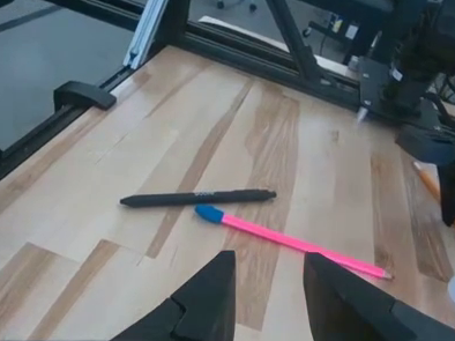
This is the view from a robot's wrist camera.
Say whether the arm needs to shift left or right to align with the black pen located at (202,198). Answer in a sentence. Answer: That's left.
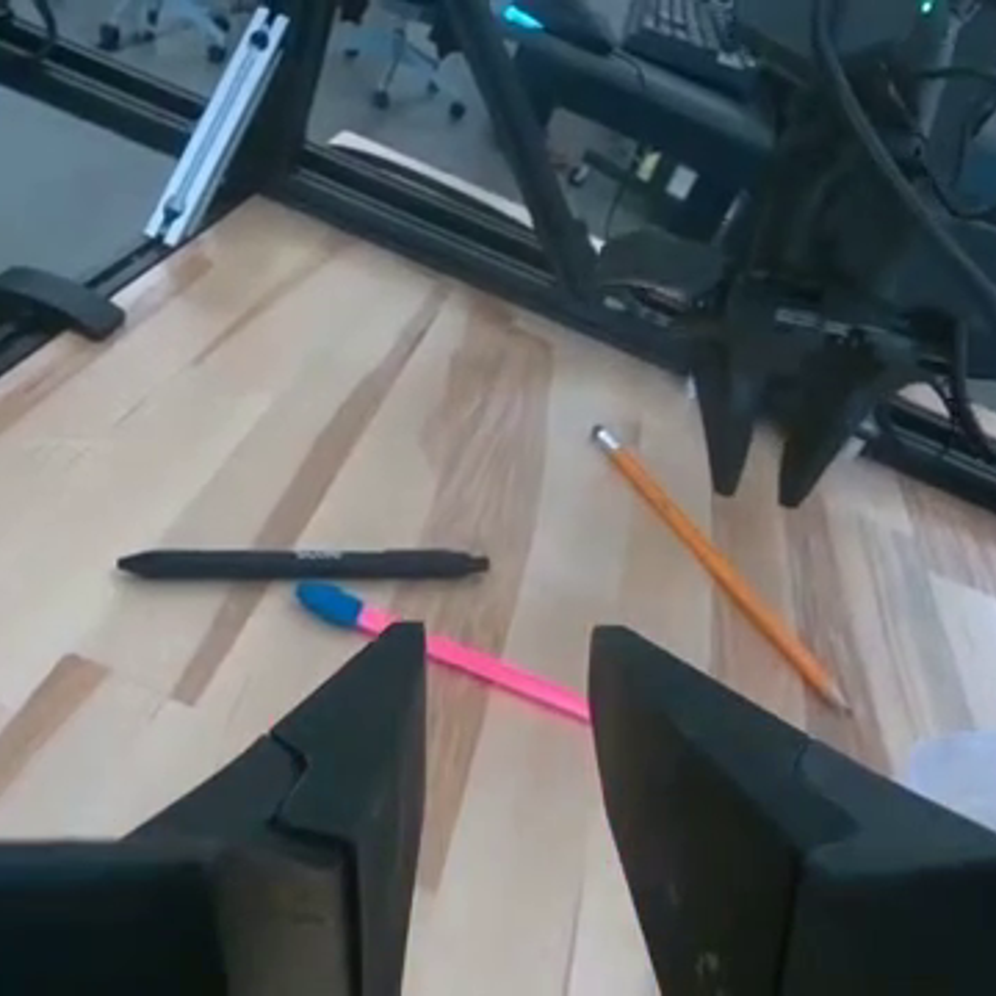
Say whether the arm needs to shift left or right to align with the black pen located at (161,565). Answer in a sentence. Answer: That's left.
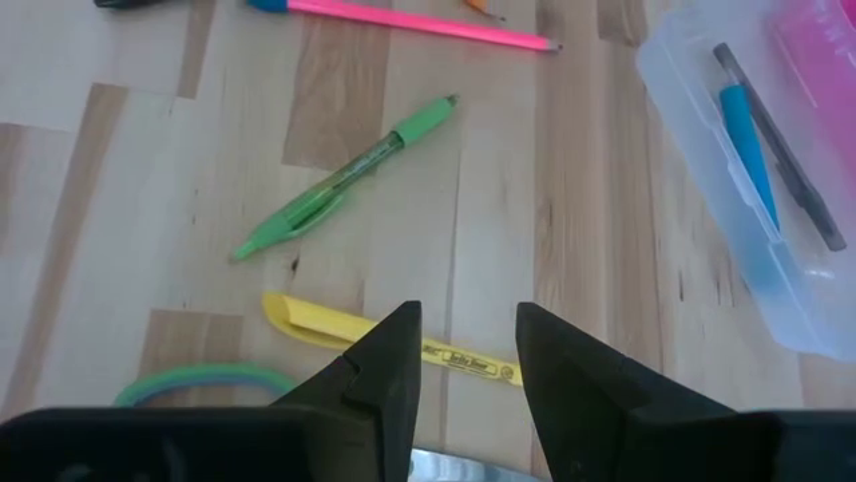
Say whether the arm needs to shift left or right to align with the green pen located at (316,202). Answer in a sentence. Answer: That's left.
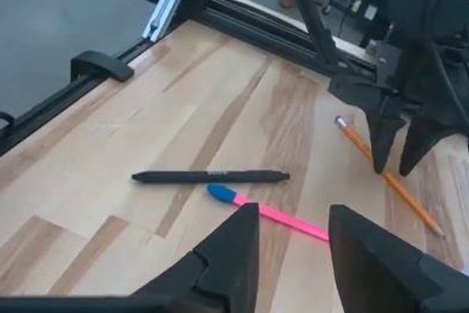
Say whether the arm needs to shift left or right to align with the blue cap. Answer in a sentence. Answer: That's left.
